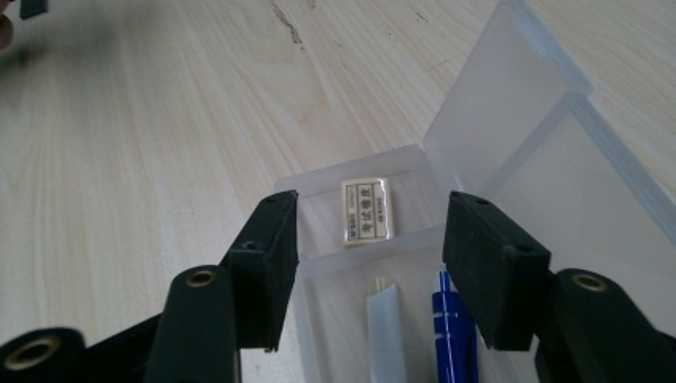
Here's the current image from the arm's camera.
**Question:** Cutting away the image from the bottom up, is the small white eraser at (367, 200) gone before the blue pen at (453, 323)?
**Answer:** No.

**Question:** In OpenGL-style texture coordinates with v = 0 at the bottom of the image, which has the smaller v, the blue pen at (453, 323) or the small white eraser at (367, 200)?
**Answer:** The blue pen.

